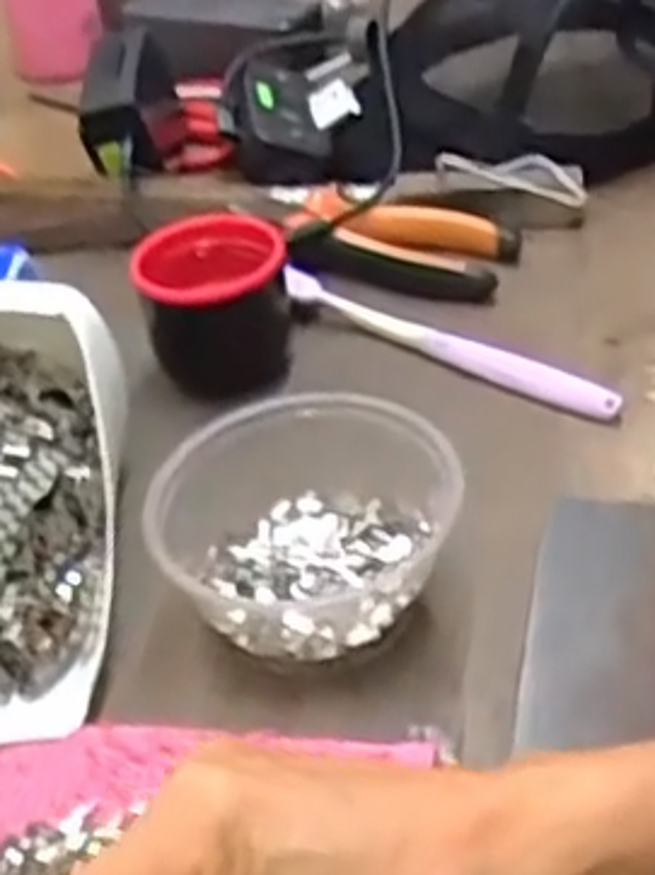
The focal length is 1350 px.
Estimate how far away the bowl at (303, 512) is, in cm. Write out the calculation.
Edge pixels: (142, 512), (459, 512)
Physical size ≈ 11.5 cm
Apparent size = 459 - 142 = 317 px
Depth = focal length × physical size / apparent size = 1350 × 11.5 / 317 = 49.0 cm
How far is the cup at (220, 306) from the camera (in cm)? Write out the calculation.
Edge pixels: (212, 212), (212, 399)
Physical size ≈ 8.4 cm
Apparent size = 399 - 212 = 187 px
Depth = focal length × physical size / apparent size = 1350 × 8.4 / 187 = 60.6 cm
